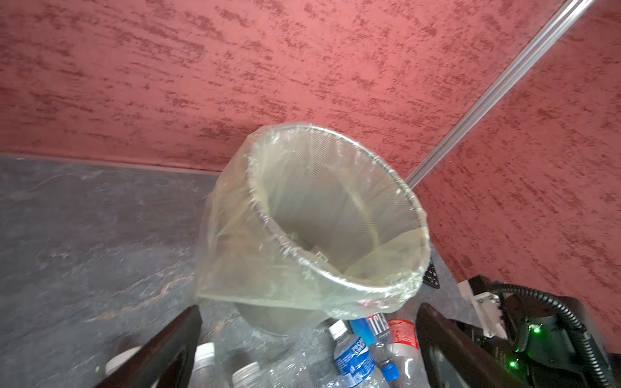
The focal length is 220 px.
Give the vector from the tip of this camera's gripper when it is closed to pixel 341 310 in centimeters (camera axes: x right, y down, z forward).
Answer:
(3.5, 6.5, 13.1)

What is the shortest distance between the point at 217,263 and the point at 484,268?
0.821m

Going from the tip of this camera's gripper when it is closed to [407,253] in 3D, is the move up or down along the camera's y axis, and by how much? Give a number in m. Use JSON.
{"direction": "down", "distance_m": 0.028}

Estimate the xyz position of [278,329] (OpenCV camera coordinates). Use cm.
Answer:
(-5.3, 22.8, 38.5)

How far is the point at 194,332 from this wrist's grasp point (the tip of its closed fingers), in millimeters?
48

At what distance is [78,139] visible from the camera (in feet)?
1.498

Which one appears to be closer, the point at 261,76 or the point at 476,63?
the point at 261,76

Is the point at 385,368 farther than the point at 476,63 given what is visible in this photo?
No

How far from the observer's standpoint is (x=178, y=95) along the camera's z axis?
44.2 cm

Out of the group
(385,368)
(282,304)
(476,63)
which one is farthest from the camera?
(476,63)

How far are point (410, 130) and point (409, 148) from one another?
0.286 feet

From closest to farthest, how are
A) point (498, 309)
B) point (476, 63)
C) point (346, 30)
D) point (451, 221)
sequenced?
point (498, 309) → point (346, 30) → point (476, 63) → point (451, 221)

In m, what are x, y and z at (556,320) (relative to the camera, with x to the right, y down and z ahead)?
(0.283, 0.137, 0.246)

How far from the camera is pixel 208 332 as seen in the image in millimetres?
368

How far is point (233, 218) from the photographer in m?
0.220

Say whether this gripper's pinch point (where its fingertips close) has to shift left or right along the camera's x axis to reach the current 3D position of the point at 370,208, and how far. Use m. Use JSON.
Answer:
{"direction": "right", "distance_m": 0.116}

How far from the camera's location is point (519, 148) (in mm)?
629

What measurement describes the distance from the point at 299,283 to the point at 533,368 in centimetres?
33.0

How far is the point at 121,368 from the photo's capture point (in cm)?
6.3

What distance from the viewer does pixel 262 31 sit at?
0.399 m

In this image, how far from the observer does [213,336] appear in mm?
368

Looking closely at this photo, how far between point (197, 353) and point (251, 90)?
0.455 metres

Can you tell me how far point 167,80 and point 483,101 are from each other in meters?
0.875

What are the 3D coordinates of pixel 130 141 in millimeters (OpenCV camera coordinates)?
(-399, -107, 488)

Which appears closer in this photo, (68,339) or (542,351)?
(542,351)

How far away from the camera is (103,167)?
47.2 cm

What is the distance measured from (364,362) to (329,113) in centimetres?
51.2
